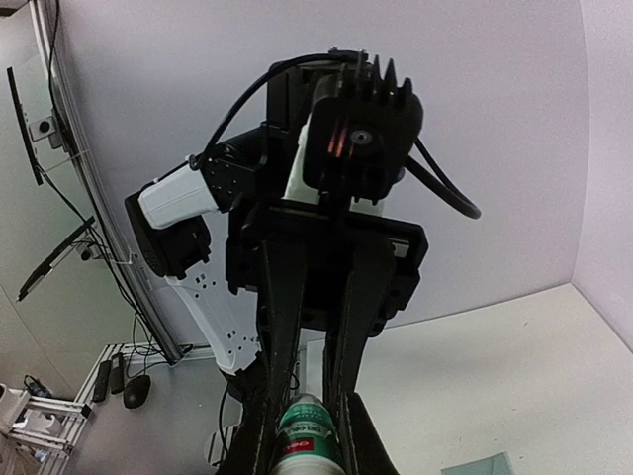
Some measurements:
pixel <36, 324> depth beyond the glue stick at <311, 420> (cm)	119.0
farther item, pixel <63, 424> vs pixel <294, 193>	pixel <63, 424>
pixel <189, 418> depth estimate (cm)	62.2
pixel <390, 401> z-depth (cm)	58.4
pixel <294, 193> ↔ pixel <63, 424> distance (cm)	90.0
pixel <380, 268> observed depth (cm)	14.7
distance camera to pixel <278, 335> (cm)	12.6
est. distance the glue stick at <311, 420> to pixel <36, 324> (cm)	184.8
